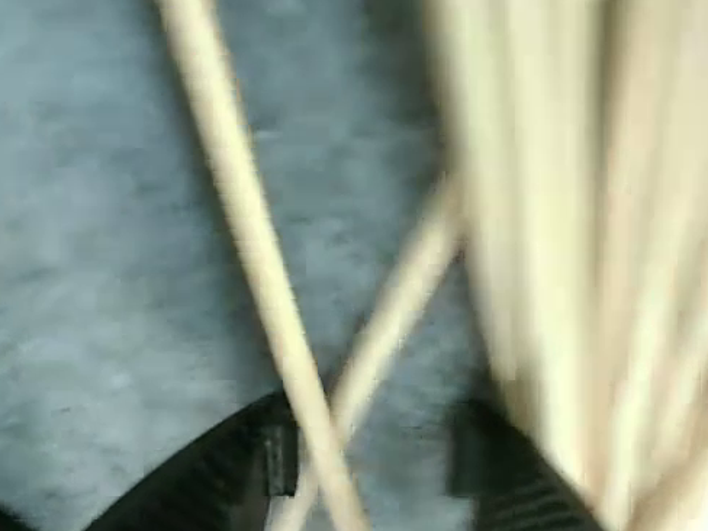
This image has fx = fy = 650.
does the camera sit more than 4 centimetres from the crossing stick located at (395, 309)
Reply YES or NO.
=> YES
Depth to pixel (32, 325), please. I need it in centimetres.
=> 10.4 centimetres
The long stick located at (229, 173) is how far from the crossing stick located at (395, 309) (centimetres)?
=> 3.4 centimetres
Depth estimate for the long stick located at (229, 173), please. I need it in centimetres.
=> 9.1 centimetres
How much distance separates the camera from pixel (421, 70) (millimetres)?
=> 88 millimetres
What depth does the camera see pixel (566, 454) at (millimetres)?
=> 113 millimetres
